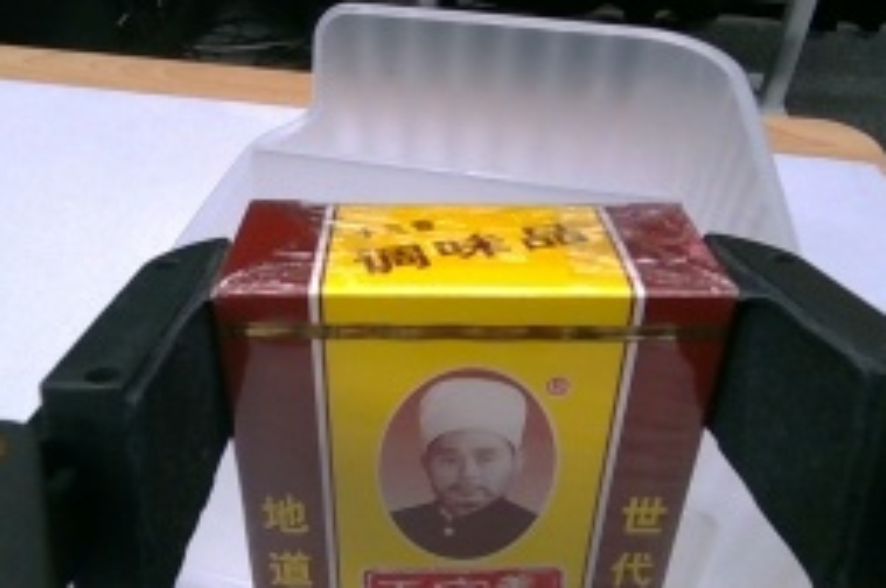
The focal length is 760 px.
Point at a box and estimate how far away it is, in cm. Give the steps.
Location: (471, 348)
Edges: (236, 427), (702, 427)
Size in the image = 702 - 236 = 466 px
Real size: about 5.4 cm
Distance from the camera = focal length * real size / size in the image = 760 * 5.4 / 466 = 8.8 cm
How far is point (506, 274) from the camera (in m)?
0.08
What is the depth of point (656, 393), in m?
0.09
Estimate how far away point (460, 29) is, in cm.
23.6
